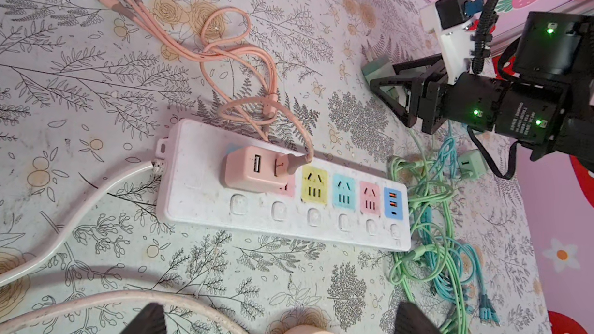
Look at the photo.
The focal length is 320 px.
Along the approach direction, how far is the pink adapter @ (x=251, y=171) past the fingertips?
Along where the gripper points, the separation between its tips and the pink adapter @ (x=251, y=171) is 14.2 cm.
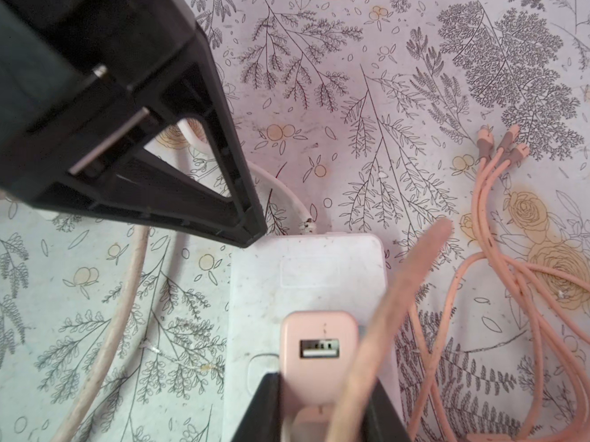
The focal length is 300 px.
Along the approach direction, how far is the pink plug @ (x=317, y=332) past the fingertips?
Along where the gripper points, the separation between its tips and the pink plug @ (x=317, y=332) is 0.9 cm.
